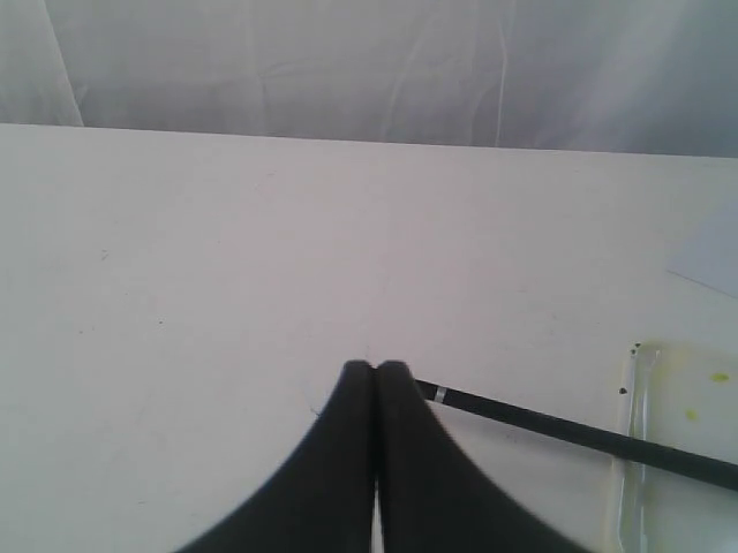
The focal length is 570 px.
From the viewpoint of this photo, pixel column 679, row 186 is 61.1 centimetres away.
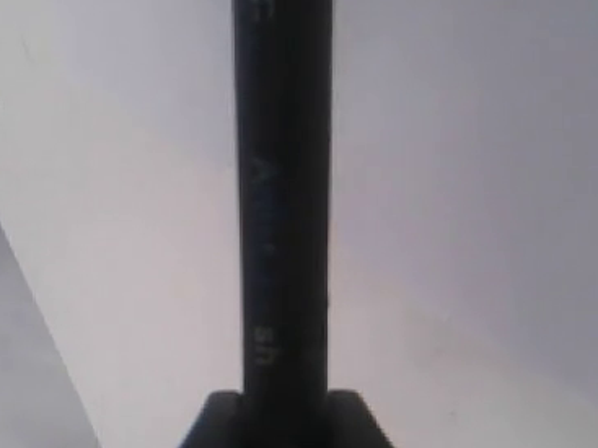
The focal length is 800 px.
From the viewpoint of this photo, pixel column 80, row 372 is 28.2 centimetres away.
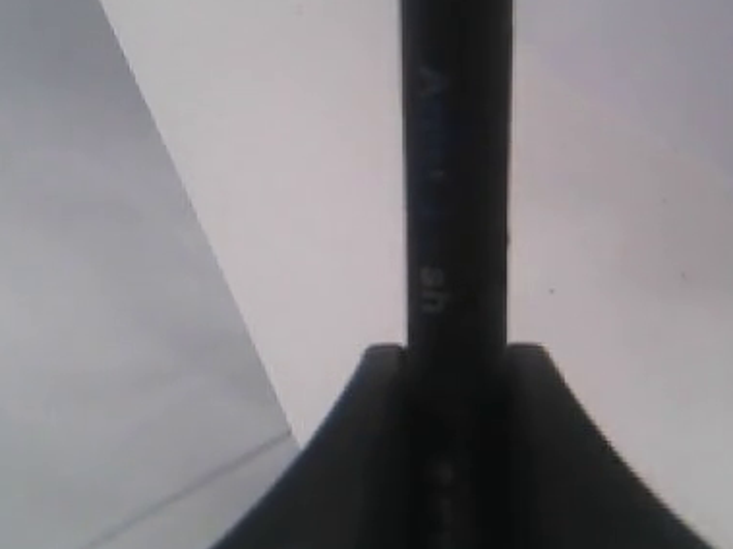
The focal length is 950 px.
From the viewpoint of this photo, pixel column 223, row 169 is 26.7 centimetres away.
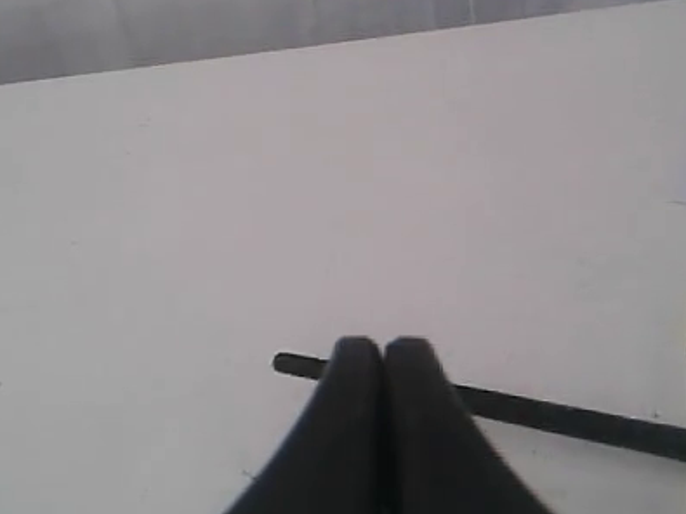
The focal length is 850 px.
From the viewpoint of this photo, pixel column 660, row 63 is 58.8 centimetres away.
